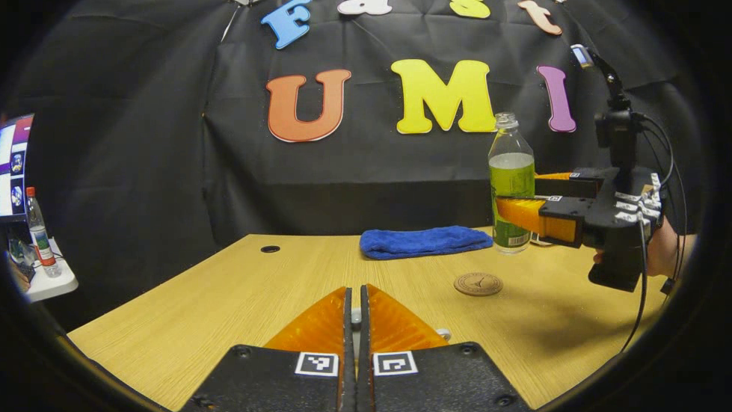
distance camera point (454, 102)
around 24.8 inches
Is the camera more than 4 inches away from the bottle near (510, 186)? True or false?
true
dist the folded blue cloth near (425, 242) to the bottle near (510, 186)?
around 13.5 inches
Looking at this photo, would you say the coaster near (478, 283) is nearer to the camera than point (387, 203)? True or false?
true
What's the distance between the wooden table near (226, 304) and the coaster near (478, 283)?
around 16.2 inches
